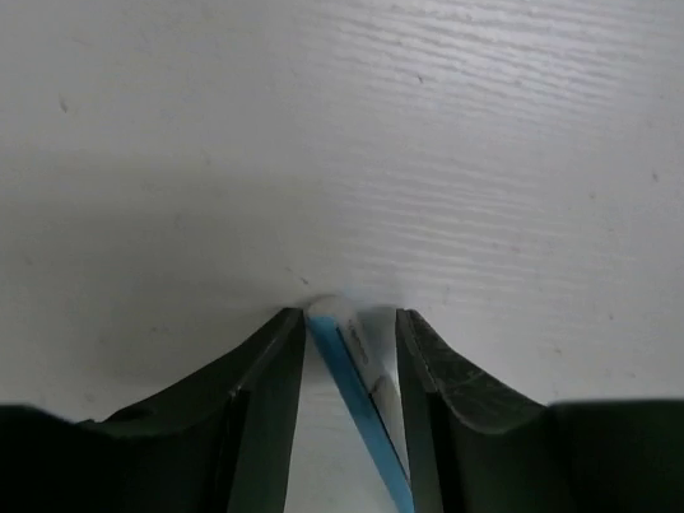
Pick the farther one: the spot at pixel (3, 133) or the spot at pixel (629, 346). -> spot at pixel (629, 346)
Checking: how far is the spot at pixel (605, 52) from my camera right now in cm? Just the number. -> 14.2
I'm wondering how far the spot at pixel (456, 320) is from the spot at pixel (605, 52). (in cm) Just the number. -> 9.1
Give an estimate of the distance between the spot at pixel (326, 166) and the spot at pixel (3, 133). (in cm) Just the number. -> 8.6
